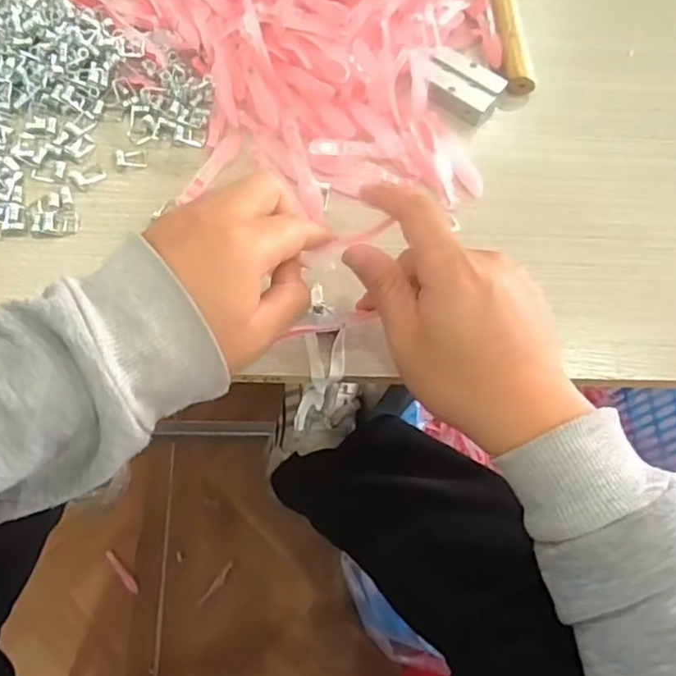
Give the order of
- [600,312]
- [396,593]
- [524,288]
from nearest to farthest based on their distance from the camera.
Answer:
[524,288] → [600,312] → [396,593]

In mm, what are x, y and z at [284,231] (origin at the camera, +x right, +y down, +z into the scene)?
(-28, -55, 321)

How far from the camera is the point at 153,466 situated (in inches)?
43.50

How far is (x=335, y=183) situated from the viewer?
1.505 feet

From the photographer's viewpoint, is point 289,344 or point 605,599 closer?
point 605,599

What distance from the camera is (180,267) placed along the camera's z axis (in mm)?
291

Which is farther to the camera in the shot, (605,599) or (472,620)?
(472,620)

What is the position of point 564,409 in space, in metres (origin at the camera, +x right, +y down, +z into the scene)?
(0.109, 0.034, 0.321)

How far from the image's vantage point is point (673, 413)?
106.1 centimetres

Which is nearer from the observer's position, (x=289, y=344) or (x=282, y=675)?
(x=289, y=344)

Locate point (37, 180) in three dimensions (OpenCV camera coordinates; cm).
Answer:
(-21.5, -11.2, 43.0)

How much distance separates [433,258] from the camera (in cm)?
32.7

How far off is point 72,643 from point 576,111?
3.340 feet

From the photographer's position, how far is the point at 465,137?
49.5 cm

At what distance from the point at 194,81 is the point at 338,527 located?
1.519 ft

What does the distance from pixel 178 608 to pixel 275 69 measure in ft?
2.928

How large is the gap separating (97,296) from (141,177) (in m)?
0.182

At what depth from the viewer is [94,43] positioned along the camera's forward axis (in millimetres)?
459

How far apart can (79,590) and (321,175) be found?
2.876 feet

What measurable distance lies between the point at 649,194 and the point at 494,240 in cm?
13.5

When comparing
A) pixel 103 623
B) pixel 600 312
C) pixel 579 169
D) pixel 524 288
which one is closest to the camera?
pixel 524 288

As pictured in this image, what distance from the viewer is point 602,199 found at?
19.47 inches

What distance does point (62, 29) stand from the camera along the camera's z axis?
45.8 cm
